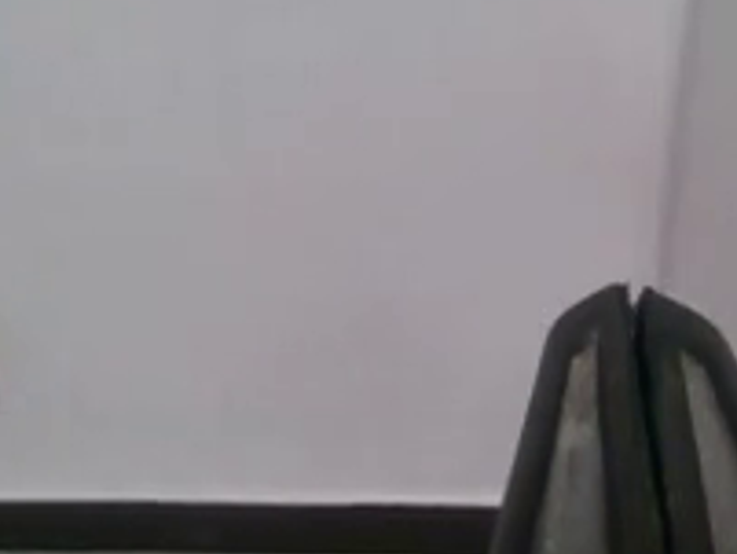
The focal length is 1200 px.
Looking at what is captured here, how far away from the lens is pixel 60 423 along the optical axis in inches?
38.92

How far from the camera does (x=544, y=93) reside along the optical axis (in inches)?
29.57

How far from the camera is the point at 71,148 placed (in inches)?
32.00

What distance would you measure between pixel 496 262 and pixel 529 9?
0.193 meters

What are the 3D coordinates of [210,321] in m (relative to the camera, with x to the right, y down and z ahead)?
(-0.111, 0.034, 0.902)

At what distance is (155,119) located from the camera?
0.794m

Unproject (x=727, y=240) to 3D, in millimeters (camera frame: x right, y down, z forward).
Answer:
(174, -18, 570)

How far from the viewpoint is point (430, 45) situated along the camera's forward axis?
73.6 cm

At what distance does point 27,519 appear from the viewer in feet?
3.479

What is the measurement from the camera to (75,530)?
3.483 feet

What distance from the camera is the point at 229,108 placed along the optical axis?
78.1 centimetres

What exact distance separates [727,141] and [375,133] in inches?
10.65

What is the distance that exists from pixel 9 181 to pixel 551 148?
0.356 metres

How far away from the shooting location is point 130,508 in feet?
3.414

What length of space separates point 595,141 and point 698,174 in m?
0.120

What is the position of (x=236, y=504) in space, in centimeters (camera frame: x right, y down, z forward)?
(-10.8, 19.3, 102.7)

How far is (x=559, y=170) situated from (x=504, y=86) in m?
0.073
